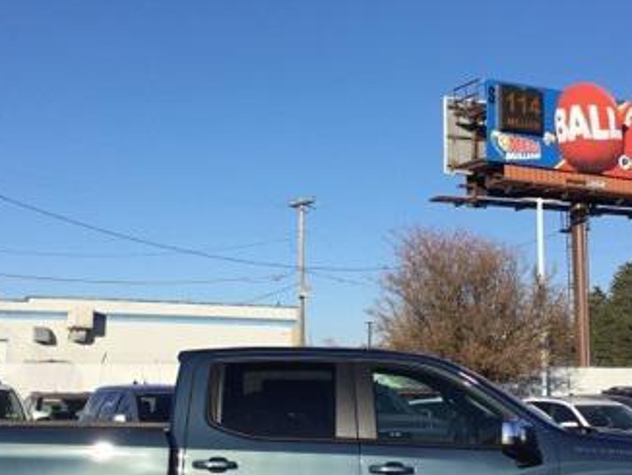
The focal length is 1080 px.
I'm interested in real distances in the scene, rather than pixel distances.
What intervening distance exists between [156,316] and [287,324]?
26.4 ft

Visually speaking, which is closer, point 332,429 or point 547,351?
point 332,429

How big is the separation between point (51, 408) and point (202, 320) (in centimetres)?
3953

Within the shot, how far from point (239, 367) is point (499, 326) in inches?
1223

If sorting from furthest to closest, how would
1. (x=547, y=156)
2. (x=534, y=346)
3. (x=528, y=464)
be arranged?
(x=547, y=156) → (x=534, y=346) → (x=528, y=464)

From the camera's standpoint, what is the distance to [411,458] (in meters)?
6.35

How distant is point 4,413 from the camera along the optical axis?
15448 mm

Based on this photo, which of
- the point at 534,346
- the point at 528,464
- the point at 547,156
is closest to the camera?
the point at 528,464

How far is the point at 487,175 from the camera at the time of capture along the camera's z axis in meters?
44.5

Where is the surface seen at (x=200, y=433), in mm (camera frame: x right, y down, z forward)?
(-691, 1173, 6526)

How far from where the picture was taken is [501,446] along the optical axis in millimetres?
6336

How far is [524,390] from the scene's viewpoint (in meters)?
37.6

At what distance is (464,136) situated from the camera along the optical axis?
44.7 meters

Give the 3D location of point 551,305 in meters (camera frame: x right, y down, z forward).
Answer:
(8.20, 2.36, 37.82)

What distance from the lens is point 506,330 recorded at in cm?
3706

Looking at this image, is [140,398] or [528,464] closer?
[528,464]

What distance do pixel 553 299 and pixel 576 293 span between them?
22.2ft

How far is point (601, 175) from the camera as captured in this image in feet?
154

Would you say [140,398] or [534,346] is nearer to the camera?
[140,398]

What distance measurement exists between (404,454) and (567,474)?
3.11 feet

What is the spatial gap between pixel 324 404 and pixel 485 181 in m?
38.7

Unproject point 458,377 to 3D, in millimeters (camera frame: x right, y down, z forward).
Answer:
(863, 845, 6589)

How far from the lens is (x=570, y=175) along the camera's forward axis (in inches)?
1804
